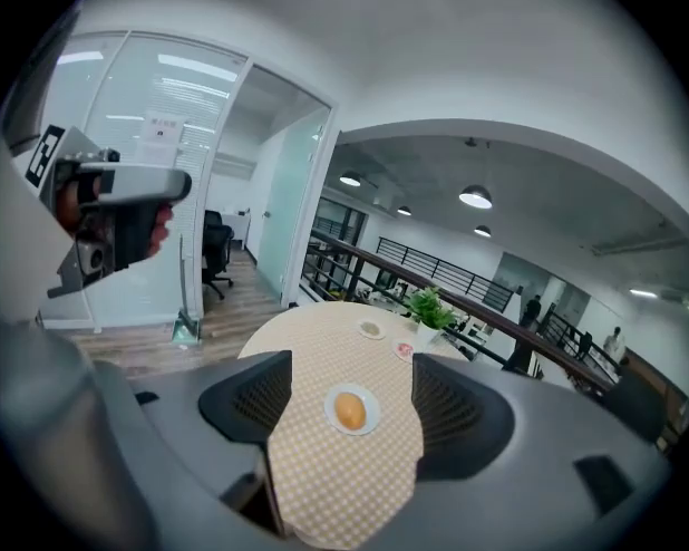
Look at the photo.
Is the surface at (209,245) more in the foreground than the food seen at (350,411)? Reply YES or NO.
NO
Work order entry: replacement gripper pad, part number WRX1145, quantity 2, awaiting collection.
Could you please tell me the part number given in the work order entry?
WRX1145
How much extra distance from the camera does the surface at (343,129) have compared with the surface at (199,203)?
My estimate is 0.463 m.
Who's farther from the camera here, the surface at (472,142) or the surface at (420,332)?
The surface at (472,142) is further.
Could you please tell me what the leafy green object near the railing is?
It is a potted plant in a white pot.
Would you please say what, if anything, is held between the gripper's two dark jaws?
The gripper does not appear to be holding anything; its jaws are open.
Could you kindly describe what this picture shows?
A wide-angle view from a gripper shows its open jaws over a round table with a checked cloth, small dishes and a plant, in an office with glass partitions and a railing, while a hand at the left holds another device.
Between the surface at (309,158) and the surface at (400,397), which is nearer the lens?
The surface at (400,397) is closest.
